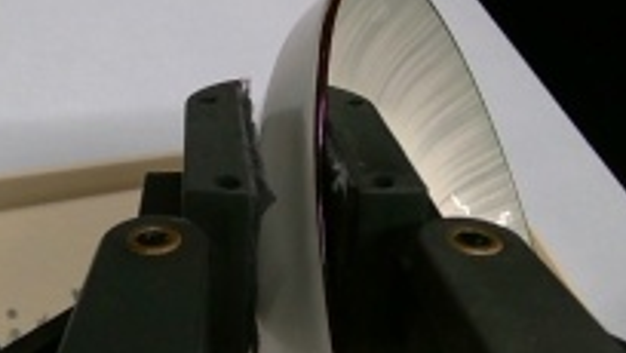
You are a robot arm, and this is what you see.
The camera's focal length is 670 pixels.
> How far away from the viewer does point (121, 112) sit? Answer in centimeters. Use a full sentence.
Point (121, 112) appears at a camera distance of 25.3 cm.
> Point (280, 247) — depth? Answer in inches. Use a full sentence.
The range from the camera to point (280, 247) is 3.6 in.
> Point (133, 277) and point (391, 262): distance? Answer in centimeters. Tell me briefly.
Straight-line distance, point (133, 277) to point (391, 262): 3.3 cm.
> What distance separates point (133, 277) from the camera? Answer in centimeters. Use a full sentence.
Point (133, 277) has a depth from the camera of 6.8 cm.
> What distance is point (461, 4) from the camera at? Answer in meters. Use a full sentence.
The distance from the camera to point (461, 4) is 0.531 m.
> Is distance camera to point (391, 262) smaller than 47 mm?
No.
